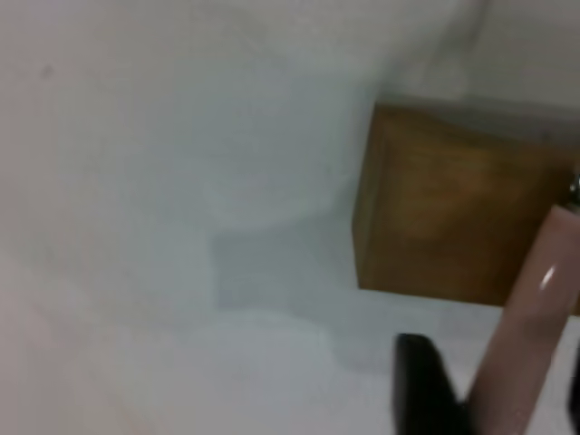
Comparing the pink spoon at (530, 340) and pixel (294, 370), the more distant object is pixel (294, 370).
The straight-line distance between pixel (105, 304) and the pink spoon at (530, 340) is 112 mm.
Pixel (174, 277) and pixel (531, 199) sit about 93 mm from each other.
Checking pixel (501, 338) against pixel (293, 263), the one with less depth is pixel (501, 338).
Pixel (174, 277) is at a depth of 153 mm.
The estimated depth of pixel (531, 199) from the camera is 103 mm.
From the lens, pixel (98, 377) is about 169 mm away.
